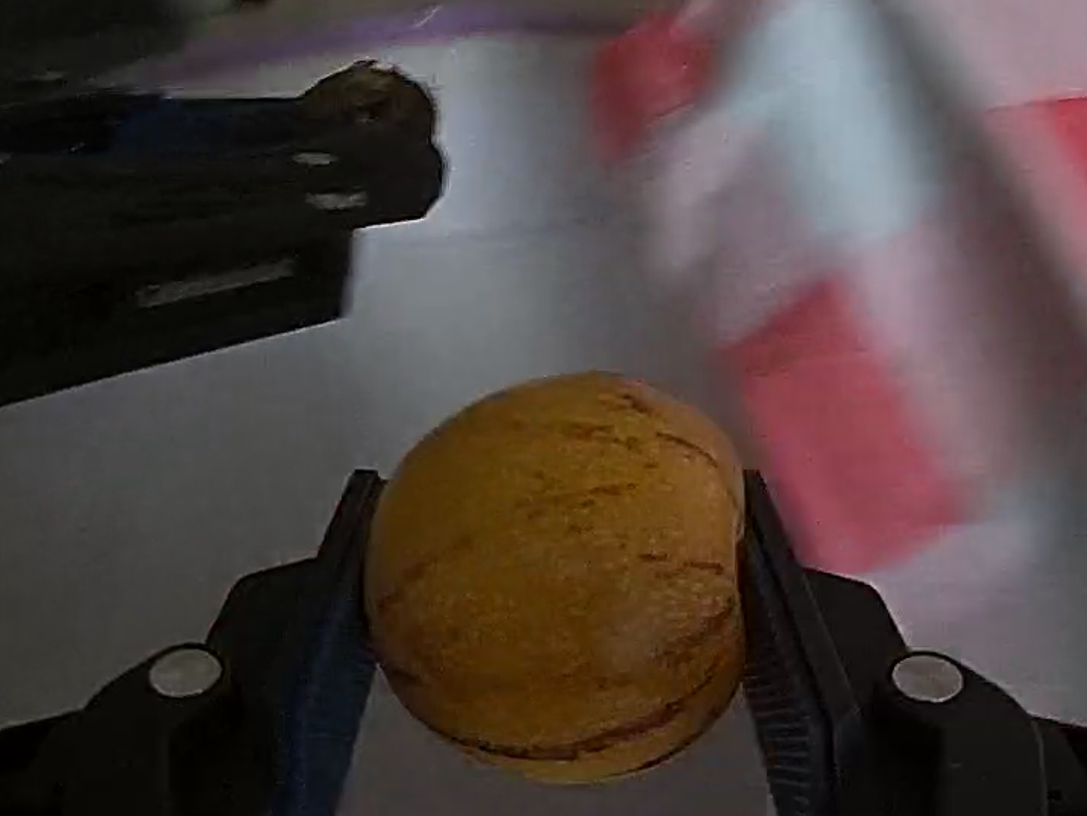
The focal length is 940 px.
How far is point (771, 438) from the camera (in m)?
0.185
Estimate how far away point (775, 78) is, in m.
0.200
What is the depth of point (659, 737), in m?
0.089
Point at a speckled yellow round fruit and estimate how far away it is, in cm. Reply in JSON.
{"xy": [551, 600], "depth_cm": 9.1}
